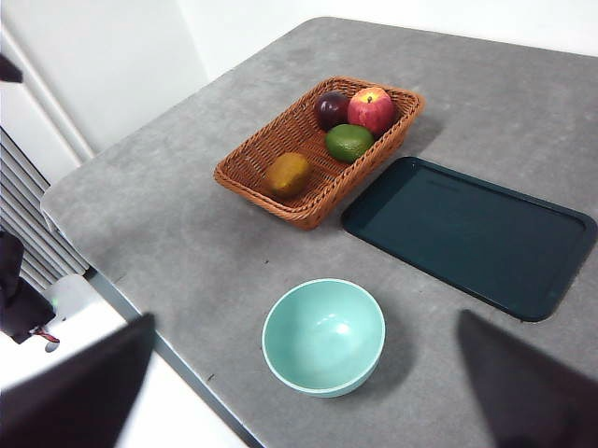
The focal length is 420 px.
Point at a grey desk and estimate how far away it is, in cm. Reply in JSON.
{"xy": [186, 204], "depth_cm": 66.4}
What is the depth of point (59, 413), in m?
0.082
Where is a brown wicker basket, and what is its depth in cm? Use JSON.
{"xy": [270, 148], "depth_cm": 65.7}
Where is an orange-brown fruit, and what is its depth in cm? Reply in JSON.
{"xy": [287, 173], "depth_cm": 58.8}
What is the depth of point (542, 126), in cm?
61.6
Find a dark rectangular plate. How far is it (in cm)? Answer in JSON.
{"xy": [467, 233], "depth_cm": 50.9}
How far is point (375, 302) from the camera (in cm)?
42.2
